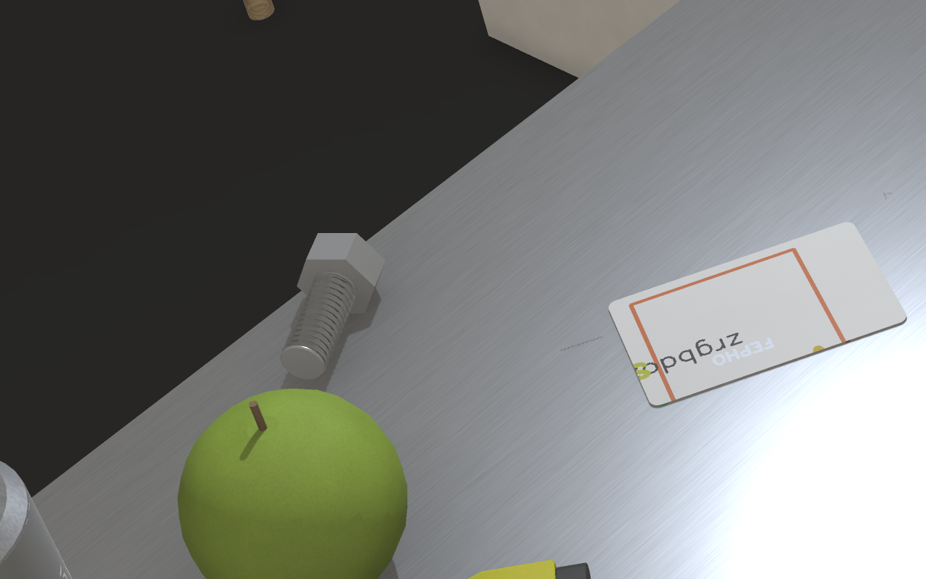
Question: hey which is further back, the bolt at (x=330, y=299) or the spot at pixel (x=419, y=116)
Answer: spot at pixel (x=419, y=116)

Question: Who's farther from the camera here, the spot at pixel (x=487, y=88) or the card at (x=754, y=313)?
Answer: spot at pixel (x=487, y=88)

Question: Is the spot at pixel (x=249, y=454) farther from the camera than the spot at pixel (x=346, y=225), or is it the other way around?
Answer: spot at pixel (x=346, y=225)

